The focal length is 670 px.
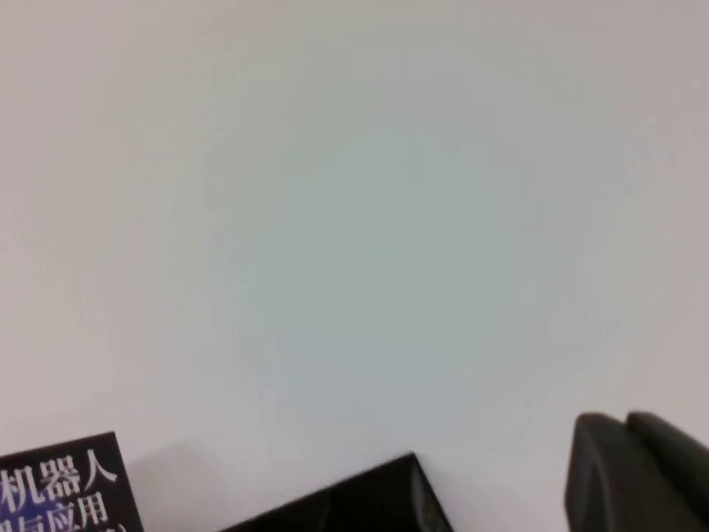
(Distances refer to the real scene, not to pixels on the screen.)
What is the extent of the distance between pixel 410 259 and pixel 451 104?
143 mm

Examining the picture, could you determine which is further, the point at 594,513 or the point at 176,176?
the point at 176,176

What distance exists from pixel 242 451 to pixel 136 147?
301 mm

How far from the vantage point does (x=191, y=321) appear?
0.63m

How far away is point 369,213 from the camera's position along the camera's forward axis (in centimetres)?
60.8

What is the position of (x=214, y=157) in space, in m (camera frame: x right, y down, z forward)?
(-0.128, -0.114, 0.624)

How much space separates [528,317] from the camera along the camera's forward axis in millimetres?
592

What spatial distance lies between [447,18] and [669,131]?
0.21 meters

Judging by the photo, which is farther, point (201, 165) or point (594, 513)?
point (201, 165)

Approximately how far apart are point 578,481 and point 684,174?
21.18 inches

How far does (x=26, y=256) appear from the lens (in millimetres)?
637

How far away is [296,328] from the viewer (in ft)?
2.03

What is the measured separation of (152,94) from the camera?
623 millimetres

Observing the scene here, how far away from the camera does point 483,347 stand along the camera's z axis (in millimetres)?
601

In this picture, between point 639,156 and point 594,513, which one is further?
point 639,156

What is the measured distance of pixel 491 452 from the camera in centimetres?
61.2

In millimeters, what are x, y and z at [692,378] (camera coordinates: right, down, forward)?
(291, 83, 579)

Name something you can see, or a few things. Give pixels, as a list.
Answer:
- book [68,488]
